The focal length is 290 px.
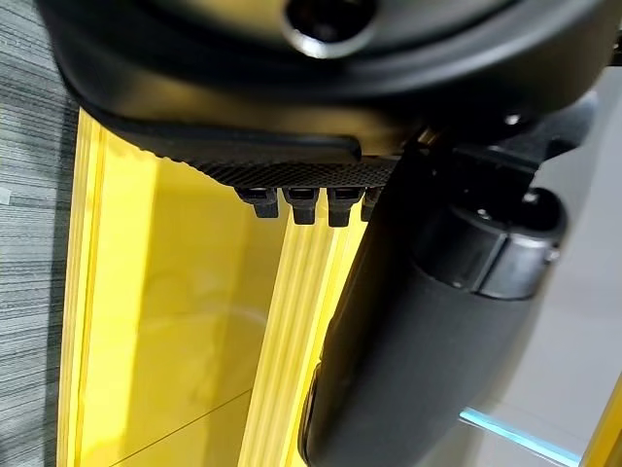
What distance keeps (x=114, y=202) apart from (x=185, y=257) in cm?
16.1

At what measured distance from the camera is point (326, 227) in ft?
0.783

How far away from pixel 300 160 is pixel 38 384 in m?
0.823

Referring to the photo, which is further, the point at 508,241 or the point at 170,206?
the point at 170,206

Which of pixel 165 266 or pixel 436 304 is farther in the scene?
pixel 165 266

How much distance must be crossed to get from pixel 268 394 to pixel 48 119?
58.3 centimetres

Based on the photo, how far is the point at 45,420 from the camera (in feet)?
2.001

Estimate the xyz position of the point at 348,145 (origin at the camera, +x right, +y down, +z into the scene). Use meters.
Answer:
(0.005, -0.021, 0.062)

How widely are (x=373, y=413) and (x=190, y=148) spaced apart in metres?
0.081

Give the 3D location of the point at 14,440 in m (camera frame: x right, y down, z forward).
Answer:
(-0.620, 0.391, 0.567)

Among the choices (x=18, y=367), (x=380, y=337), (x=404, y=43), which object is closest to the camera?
(x=404, y=43)

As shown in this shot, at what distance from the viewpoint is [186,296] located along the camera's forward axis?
1.961ft

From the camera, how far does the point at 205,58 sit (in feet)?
0.155

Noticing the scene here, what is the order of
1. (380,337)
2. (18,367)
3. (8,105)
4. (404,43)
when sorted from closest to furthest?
(404,43) → (380,337) → (8,105) → (18,367)

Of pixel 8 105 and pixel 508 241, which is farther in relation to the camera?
pixel 8 105

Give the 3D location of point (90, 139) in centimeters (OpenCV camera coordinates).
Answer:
(-31.9, -14.4, 40.3)

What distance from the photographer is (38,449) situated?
61.3 centimetres

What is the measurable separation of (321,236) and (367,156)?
0.167 m

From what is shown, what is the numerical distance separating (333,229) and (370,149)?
0.167 m

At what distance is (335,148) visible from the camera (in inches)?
2.48

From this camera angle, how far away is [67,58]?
4.9 cm

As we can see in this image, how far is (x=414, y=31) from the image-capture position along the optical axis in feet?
0.140

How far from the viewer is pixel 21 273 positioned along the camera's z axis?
1.697ft
